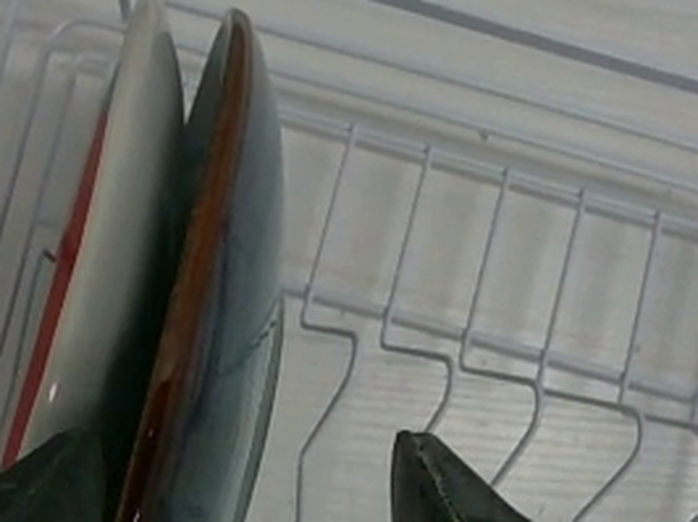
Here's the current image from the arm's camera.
[INFO] range offset pixel (633,455) behind pixel (190,434): 23.0 cm
[INFO] range offset pixel (641,331) behind pixel (124,169): 22.8 cm
[INFO] range offset pixel (457,318) behind pixel (258,158): 20.3 cm
